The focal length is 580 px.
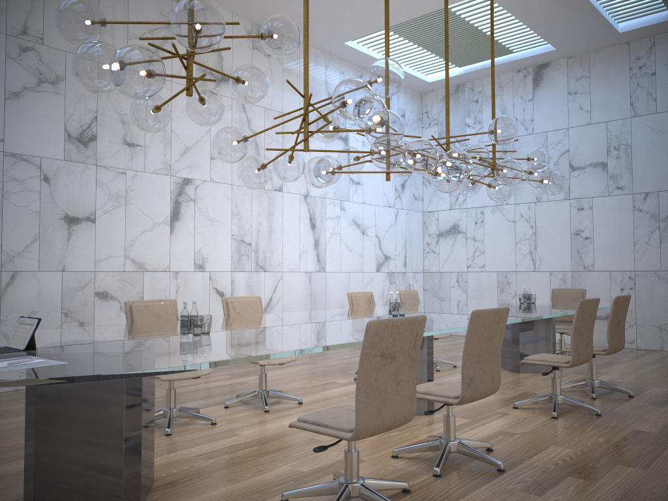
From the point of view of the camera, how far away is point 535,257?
10.4m

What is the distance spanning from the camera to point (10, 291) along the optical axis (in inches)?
239

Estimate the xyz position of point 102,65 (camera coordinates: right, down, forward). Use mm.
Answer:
(-1235, -985, 3082)

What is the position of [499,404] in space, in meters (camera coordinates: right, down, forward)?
(1.53, 1.43, 5.37)

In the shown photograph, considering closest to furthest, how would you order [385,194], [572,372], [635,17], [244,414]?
1. [244,414]
2. [572,372]
3. [635,17]
4. [385,194]

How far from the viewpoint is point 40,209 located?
6319mm

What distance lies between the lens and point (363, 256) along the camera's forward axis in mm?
10494

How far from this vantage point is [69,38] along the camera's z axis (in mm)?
3445

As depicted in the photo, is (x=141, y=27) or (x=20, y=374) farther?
(x=141, y=27)

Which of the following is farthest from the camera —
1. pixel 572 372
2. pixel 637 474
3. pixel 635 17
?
pixel 635 17

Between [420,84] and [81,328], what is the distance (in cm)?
915

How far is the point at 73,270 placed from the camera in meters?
6.56

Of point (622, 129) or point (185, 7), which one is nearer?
point (185, 7)

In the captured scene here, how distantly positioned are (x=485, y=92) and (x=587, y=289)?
417 centimetres

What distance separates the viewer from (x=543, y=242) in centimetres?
1033

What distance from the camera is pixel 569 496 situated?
3140 millimetres

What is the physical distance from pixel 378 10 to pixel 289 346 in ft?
21.9

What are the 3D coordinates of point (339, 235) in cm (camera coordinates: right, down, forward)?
(10, -25, 1003)

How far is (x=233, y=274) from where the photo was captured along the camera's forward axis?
827cm

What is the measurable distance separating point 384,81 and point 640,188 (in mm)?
6942

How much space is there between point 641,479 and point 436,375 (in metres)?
3.56

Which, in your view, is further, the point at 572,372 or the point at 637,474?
the point at 572,372

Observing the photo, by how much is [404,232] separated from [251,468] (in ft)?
27.3
